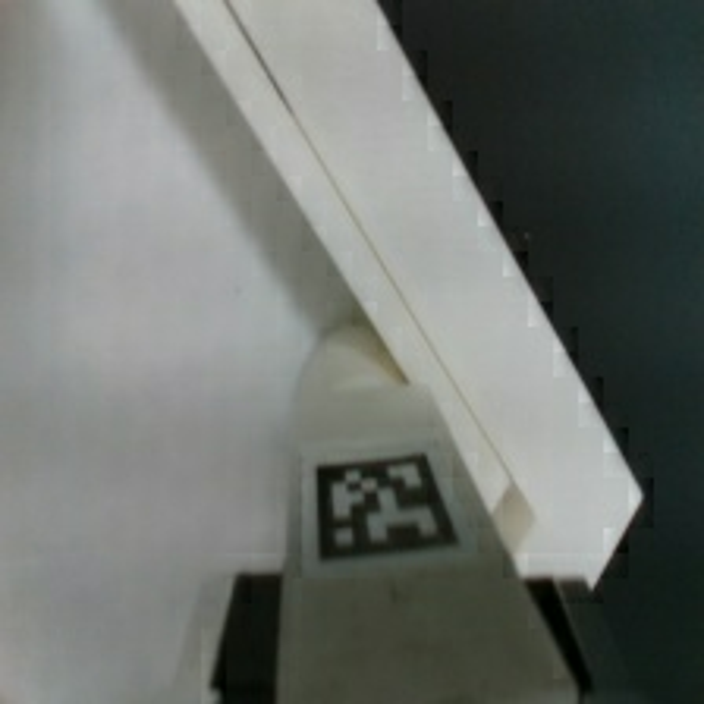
1. I want to know how far the point at (x=488, y=262) is from the camera. [mm] Format: JSON
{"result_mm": 107}
2. I need to know if the point at (x=337, y=221) is closer than 80 millimeters to the camera. Format: JSON
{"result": false}
3. The point at (x=627, y=627) or the point at (x=29, y=337): which one is nearer the camera? Format: JSON
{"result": "point at (x=29, y=337)"}
4. Compute the depth of the point at (x=130, y=312) in camera coordinates. [mm] Format: JSON
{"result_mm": 130}
5. What distance separates the point at (x=86, y=636) from the camera, in mm? Format: JSON
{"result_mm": 144}
6. I'm wondering how far the point at (x=86, y=636) is from the point at (x=627, y=627). [mm] Format: JSON
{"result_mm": 166}
7. How far is the point at (x=102, y=328) from where the picture was taken, in mm? Format: JSON
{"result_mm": 130}
